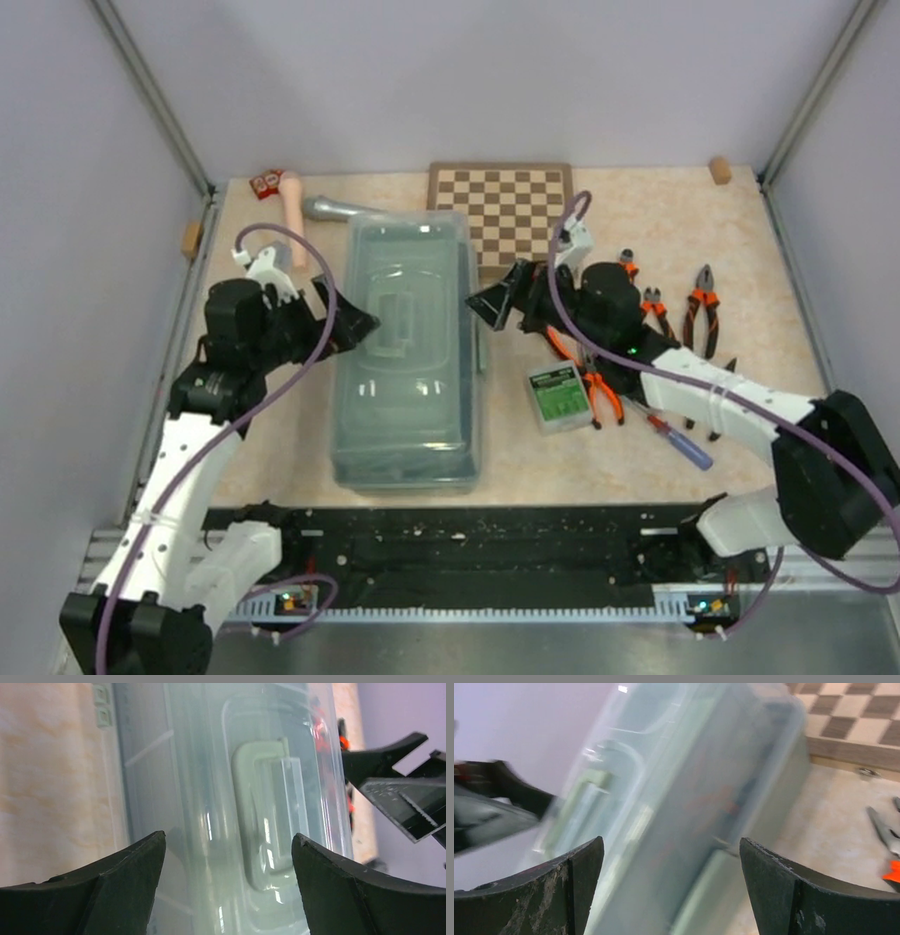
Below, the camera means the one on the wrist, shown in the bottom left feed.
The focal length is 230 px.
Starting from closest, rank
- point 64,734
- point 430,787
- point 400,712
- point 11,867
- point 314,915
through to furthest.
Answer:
point 314,915 < point 430,787 < point 11,867 < point 64,734 < point 400,712

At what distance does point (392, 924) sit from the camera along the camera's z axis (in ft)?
0.196

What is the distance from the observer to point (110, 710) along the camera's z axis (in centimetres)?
30.7

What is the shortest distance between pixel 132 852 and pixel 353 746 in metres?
0.785

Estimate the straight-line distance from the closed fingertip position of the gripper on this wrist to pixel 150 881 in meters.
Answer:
0.054

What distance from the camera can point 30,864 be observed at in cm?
24.9

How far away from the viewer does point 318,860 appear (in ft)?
0.343

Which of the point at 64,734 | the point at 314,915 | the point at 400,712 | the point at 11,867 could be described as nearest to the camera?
the point at 314,915

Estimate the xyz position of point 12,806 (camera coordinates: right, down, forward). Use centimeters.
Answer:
(-23.3, -0.3, 24.4)

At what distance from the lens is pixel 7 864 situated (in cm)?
23.9

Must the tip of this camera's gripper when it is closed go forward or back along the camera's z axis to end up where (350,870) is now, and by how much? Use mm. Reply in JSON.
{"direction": "back", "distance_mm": 63}

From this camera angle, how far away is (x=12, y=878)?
0.789 ft

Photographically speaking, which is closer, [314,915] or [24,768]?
[314,915]

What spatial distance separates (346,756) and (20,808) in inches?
15.59

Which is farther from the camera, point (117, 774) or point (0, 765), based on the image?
point (117, 774)

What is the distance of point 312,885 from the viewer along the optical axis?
0.113 metres

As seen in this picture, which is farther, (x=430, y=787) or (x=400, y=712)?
(x=400, y=712)

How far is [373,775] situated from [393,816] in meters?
0.102

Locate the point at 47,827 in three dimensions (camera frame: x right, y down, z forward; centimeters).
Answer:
(-20.8, 2.1, 26.0)

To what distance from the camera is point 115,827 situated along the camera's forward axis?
0.302 m

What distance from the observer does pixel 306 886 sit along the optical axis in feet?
0.398

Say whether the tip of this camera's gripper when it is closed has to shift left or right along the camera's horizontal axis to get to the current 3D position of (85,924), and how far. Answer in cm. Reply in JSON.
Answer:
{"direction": "left", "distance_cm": 4.1}

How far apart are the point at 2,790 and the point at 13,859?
7.5 centimetres

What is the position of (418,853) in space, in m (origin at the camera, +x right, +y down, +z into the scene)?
(0.607, 0.140, 0.709)

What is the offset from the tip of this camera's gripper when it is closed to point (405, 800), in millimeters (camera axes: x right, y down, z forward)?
(175, -28, 71)

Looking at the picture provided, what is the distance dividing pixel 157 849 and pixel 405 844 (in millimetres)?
872

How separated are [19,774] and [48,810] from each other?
48 mm
